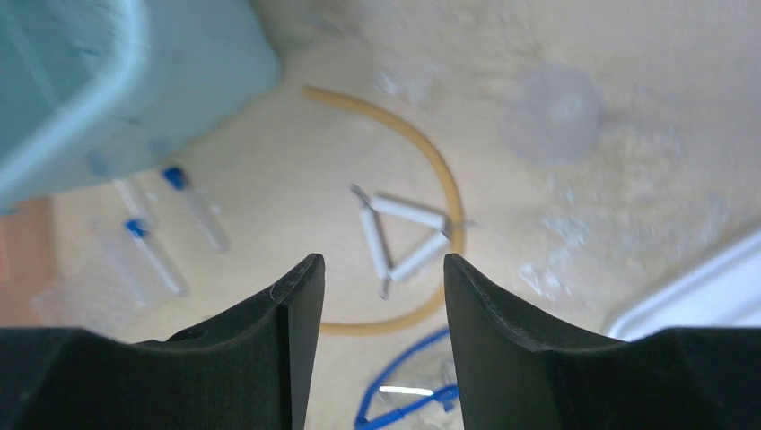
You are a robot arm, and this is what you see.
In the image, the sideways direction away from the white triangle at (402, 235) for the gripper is left.
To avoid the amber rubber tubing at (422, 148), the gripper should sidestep left.
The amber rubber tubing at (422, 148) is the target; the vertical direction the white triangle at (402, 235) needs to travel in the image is up.
